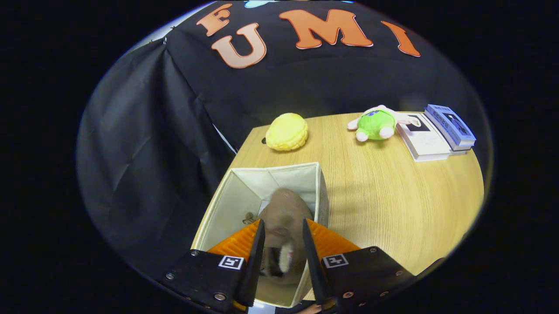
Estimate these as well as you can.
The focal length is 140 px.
Between the pale wooden table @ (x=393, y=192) and the yellow plush bun-shaped toy @ (x=287, y=131), the object deeper in the scene is the yellow plush bun-shaped toy.
The physical width of the yellow plush bun-shaped toy @ (x=287, y=131) comes out to 14.8 cm.
Of the two, the storage box and the green plush toy @ (x=375, y=124), the one nearest the camera is the storage box.
